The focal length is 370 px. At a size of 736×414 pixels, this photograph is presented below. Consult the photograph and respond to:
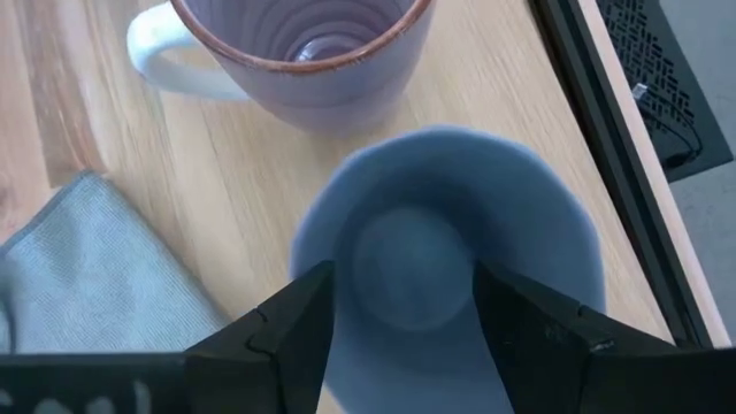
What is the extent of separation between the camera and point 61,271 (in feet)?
0.756

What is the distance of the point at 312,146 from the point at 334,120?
0.210ft

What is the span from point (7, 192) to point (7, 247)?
0.057m

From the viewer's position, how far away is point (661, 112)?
1.714ft

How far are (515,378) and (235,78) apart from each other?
0.405 feet

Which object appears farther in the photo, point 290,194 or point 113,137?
point 113,137

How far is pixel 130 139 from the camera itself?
260mm

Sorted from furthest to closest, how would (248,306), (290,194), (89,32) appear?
(89,32)
(248,306)
(290,194)

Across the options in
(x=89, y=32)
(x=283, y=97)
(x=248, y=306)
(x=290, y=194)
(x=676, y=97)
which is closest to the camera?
(x=283, y=97)

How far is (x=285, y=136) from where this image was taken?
0.215m

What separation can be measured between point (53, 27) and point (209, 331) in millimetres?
253

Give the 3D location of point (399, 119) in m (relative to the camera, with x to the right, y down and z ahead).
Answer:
(0.017, -0.052, 0.216)

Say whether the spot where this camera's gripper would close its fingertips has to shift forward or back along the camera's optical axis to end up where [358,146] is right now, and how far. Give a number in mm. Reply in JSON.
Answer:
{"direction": "forward", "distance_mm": 106}

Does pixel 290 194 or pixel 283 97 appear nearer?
pixel 283 97

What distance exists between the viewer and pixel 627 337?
6.1 centimetres

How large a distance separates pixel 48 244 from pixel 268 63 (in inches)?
8.51

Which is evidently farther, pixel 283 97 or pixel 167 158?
pixel 167 158

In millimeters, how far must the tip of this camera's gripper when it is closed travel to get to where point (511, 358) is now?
36

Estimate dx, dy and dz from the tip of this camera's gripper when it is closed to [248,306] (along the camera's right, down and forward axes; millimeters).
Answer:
(-90, 45, 136)

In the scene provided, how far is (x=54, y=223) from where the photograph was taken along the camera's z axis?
8.98 inches

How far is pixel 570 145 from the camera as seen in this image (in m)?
0.212

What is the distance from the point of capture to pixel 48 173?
25.6 centimetres

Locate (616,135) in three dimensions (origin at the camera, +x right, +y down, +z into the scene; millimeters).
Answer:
(157, -47, 235)

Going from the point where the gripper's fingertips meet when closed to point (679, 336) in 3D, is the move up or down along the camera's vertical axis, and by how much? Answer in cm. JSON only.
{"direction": "down", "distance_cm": 6.0}

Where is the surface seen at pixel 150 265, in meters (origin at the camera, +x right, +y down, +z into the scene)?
(-0.137, 0.035, 0.232)

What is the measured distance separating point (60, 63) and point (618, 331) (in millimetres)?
360

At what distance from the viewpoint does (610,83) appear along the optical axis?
0.796 feet
